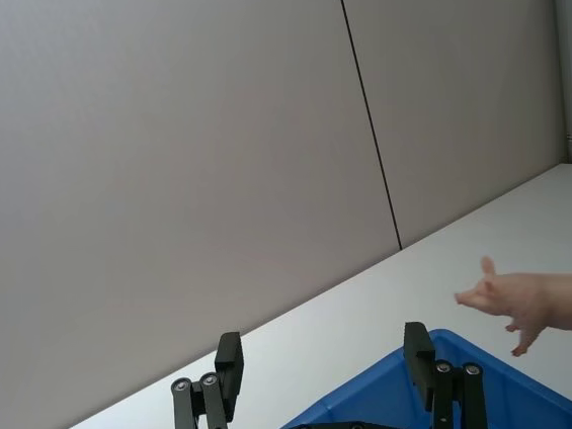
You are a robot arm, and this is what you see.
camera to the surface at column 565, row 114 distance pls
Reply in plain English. The distance from the camera to the surface at column 565, row 114 is 71.8 centimeters.
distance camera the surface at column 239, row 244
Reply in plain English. Measured from the camera, the surface at column 239, row 244 is 52.6 centimeters away.
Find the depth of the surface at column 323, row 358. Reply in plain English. The distance between the camera and the surface at column 323, row 358 comes out to 45.8 centimeters.
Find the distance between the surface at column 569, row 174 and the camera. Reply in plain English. Looking through the camera, the surface at column 569, row 174 is about 70.8 centimeters away.
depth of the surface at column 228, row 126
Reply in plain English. The surface at column 228, row 126 sits 49.7 centimeters from the camera.
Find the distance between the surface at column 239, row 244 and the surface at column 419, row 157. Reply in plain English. The distance separating the surface at column 239, row 244 and the surface at column 419, row 157 is roughly 32.0 centimeters.
